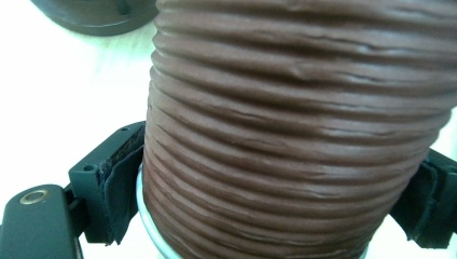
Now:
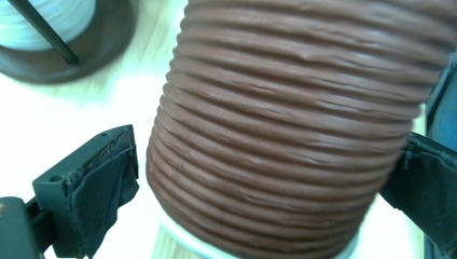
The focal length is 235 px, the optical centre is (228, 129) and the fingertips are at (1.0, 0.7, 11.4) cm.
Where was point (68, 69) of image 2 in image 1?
[120, 21]
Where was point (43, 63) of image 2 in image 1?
[97, 12]
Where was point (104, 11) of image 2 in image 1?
out of view
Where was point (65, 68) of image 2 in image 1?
[117, 19]
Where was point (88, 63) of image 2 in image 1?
[139, 14]
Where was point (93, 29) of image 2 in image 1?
out of view
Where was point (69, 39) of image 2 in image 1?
out of view
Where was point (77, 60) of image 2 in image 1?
[128, 11]
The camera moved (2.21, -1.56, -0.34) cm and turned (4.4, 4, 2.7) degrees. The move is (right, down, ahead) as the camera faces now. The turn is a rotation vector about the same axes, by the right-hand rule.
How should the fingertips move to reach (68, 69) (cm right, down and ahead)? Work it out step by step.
Match in image 1: (120, 21)
Lens distortion: small
With the camera's turn undone = (120, 21) rotated by (-4.4, -4, -2.7) degrees = (99, 44)
Shift in x = 99 − 68 = 31 px
Pixels from centre = 99 − 228 = -129 px
Depth = (focal length × move right − pixels from centre × move ahead) ÷ shift = (235 × 2.21 − (-129) × (-0.34)) ÷ 31 = (519.35 − 43.86) ÷ 31 = 475.49 ÷ 31 = 15.3 cm
Right of the camera ≈ -10.6 cm
Down from the camera ≈ -4.0 cm
From the fingertips = (right, down, depth) − fingertips = (-10.6, -4.0, 15.3) − (1.0, 0.7, 11.4) = (-11.6, -4.7, 3.9) cm
Would the fingertips close on that exact spot? no
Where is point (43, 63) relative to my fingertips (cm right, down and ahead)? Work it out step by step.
Match in image 1: (97, 12)
Lens distortion: small
With the camera's turn undone = (97, 12) rotated by (-4.4, -4, -2.7) degrees = (74, 36)
Shift in x = 74 − 43 = 31 px
Pixels from centre = 74 − 228 = -154 px
Depth = (focal length × move right − pixels from centre × move ahead) ÷ shift = (235 × 2.21 − (-154) × (-0.34)) ÷ 31 = (519.35 − 52.36) ÷ 31 = 466.99 ÷ 31 = 15.1 cm
Right of the camera = (x − centre x) × depth ÷ focal length = (43 − 228) × 15.1 ÷ 235 = -11.9 cm
Down from the camera = (y − centre y) × depth ÷ focal length = (63 − 129) × 15.1 ÷ 235 = -4.2 cm
From the fingertips = (right, down, depth) − fingertips = (-11.9, -4.2, 15.1) − (1.0, 0.7, 11.4) = (-12.9, -4.9, 3.7) cm
Would the fingertips close on that exact spot? no
